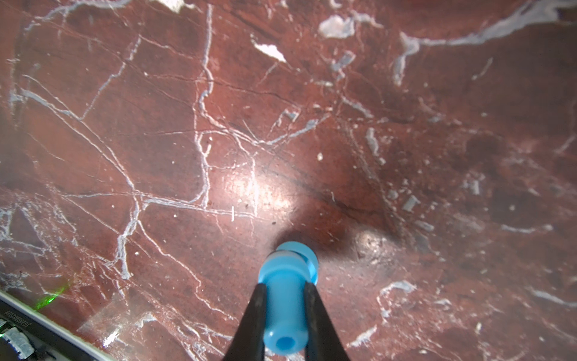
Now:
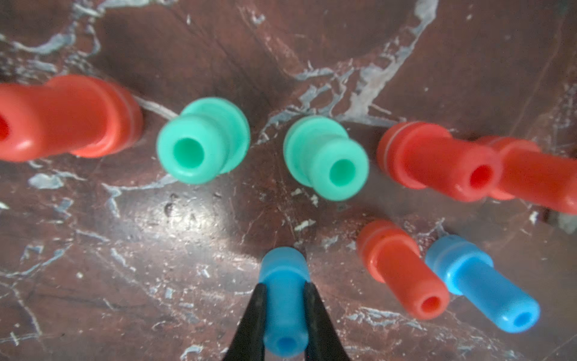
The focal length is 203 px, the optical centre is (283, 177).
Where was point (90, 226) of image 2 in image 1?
[358, 94]
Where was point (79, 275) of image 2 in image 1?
[319, 157]
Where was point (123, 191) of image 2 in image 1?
[422, 46]
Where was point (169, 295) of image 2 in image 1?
[408, 206]
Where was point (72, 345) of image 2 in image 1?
[278, 236]
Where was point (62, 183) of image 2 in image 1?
[354, 30]
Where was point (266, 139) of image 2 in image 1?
out of view
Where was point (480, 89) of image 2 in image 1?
out of view
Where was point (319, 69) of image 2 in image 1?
out of view
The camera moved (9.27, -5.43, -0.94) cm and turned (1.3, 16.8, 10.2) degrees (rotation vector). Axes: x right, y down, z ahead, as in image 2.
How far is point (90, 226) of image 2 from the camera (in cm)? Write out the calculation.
In image 1: (358, 94)
Lens distortion: small, but non-square pixels can throw off triangulation
Estimated depth ≈ 9.7 cm
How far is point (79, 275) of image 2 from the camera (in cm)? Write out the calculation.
In image 1: (319, 157)
Lens distortion: small, but non-square pixels can throw off triangulation
Estimated depth ≈ 10.4 cm
